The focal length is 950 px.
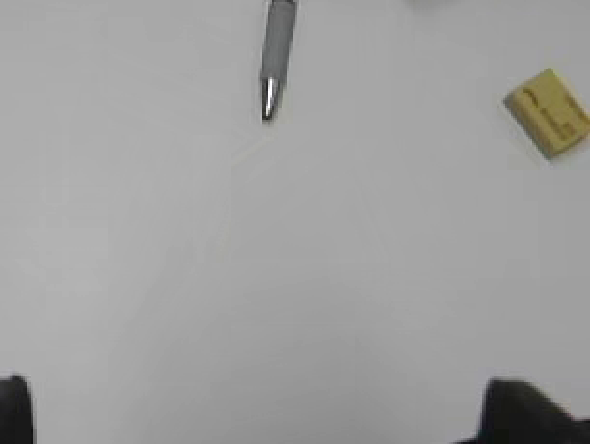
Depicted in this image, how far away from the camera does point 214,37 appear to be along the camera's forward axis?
1.341 feet

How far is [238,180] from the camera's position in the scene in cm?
39.0

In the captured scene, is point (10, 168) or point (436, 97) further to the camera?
point (436, 97)

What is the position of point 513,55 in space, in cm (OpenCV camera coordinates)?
(9.6, -7.3, 42.3)

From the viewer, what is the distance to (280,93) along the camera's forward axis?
1.324 feet

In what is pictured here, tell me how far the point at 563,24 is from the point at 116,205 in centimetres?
21.4

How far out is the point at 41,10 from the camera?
1.322 feet

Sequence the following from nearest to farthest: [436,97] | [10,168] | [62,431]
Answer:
[62,431]
[10,168]
[436,97]

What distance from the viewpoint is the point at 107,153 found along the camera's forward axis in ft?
1.270

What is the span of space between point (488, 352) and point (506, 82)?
0.390 feet

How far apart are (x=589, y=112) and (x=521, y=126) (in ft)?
0.101

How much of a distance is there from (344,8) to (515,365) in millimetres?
168

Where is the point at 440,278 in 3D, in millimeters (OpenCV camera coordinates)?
(58, 23, 388)

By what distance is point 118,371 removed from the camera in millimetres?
361

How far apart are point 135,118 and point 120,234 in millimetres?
51

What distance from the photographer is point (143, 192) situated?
1.259 feet

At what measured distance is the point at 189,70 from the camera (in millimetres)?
403

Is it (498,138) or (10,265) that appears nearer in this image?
(10,265)

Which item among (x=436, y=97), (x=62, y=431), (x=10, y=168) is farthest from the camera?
(x=436, y=97)

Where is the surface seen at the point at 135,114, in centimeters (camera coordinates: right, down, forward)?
(-6.7, -4.5, 39.4)

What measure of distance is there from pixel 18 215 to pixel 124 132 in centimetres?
5.5

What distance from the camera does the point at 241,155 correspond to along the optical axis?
39.4cm

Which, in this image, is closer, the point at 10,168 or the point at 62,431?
the point at 62,431
